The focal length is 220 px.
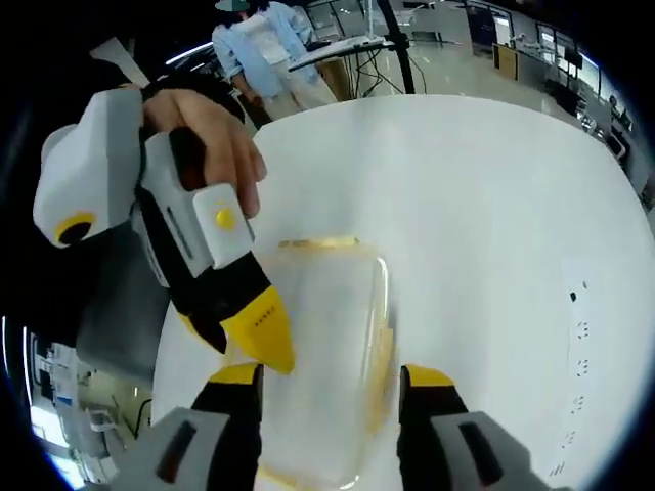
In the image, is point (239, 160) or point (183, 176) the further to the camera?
point (239, 160)

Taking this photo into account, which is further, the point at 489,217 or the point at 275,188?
the point at 275,188

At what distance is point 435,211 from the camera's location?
0.23 meters

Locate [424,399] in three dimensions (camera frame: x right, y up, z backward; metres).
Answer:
(0.035, -0.050, -0.061)

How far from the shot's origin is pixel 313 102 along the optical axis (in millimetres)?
941

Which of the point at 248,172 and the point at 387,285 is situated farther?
the point at 387,285

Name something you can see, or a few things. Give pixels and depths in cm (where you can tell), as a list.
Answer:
- light shirt [266, 51]
- container [328, 317]: 21.0 cm
- yellow latch [317, 243]

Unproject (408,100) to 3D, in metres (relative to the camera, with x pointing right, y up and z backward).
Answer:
(0.184, 0.374, -0.368)

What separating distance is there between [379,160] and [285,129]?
302 mm

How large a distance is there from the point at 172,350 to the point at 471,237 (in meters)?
0.44

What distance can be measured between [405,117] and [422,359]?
1.365 ft

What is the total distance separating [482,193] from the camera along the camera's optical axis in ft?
0.70

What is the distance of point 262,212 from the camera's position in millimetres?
316

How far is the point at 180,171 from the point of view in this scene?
0.06 metres

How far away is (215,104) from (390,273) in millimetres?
201

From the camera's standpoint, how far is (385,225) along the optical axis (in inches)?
9.31

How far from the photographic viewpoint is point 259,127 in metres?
1.78

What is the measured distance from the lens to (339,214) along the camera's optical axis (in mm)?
265
